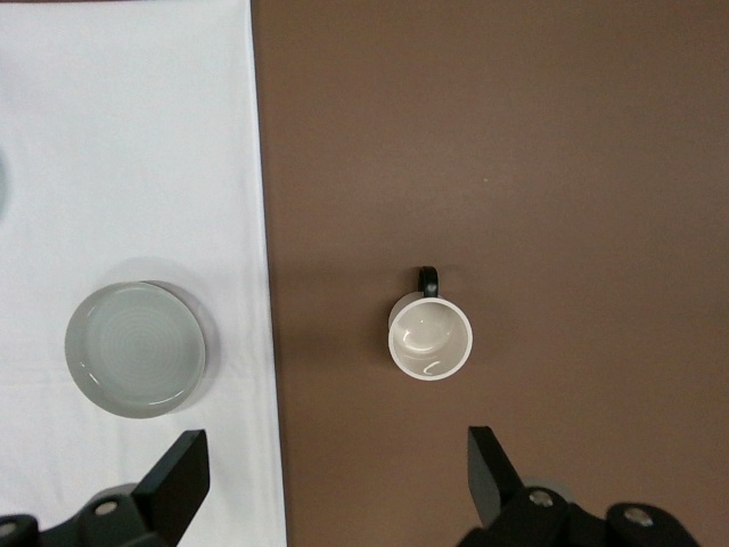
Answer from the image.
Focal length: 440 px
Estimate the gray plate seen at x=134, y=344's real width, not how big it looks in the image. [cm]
18.2 cm
